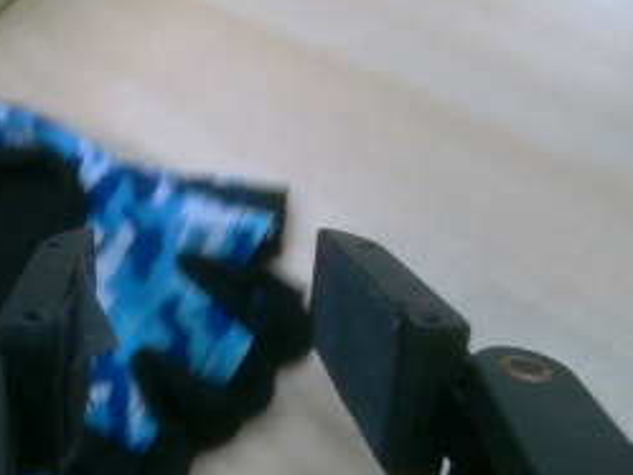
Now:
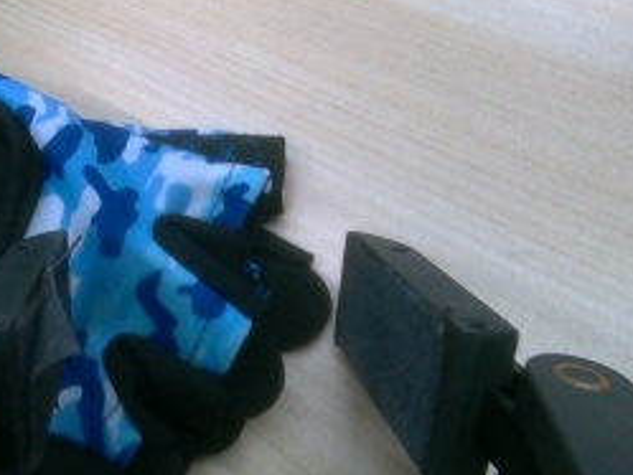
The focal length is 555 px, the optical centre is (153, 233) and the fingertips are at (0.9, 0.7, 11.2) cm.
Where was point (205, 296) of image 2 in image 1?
[215, 317]
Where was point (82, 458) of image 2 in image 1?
[108, 446]
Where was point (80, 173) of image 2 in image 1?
[117, 213]
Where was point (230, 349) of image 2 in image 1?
[233, 362]
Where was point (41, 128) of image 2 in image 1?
[87, 176]
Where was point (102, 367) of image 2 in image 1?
[128, 372]
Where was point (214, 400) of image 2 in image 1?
[218, 403]
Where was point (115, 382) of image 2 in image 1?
[138, 383]
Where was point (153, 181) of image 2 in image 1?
[178, 220]
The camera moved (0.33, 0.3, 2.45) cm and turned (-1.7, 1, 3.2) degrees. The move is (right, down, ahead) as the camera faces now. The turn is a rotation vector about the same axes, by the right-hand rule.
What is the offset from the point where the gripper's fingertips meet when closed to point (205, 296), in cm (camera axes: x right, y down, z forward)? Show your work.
Same point in image 1: (215, 317)
Lens distortion: small
Without the rotation = (215, 317) rotated by (1.7, -1, -3.2) degrees = (209, 297)
Parallax in x = 209 - 205 = 4 px, too small to triangulate
Depth ≈ 10.8 cm
Right of the camera = (x - centre x) × depth / focal length = (205 - 153) × 10.8 / 555 = 1.0 cm
Down from the camera = (y - centre y) × depth / focal length = (296 - 233) × 10.8 / 555 = 1.2 cm
Offset = (right, down, depth) - fingertips = (1.0, 1.2, 10.8) - (0.9, 0.7, 11.2) = (0.1, 0.5, -0.4) cm
Between the fingers? yes
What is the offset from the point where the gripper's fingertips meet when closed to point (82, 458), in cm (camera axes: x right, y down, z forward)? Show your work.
Same point in image 1: (108, 446)
Lens distortion: small
Without the rotation = (108, 446) rotated by (1.7, -1, -3.2) degrees = (110, 430)
Parallax in x = 110 - 82 = 28 px
Pixels from centre = 110 - 153 = -43 px
Depth = (focal length × move right - pixels from centre × move ahead) / parallax = (555 × 0.33 - (-43) × 2.45) / 28 = (183.15 - (-105.35)) / 28 = 288.5 / 28 = 10.3 cm
Right of the camera = (x - centre x) × depth / focal length = (82 - 153) × 10.3 / 555 = -1.3 cm
Down from the camera = (y - centre y) × depth / focal length = (458 - 233) × 10.3 / 555 = 4.2 cm
Offset = (right, down, depth) - fingertips = (-1.3, 4.2, 10.3) - (0.9, 0.7, 11.2) = (-2.2, 3.5, -0.9) cm
Between the fingers? no
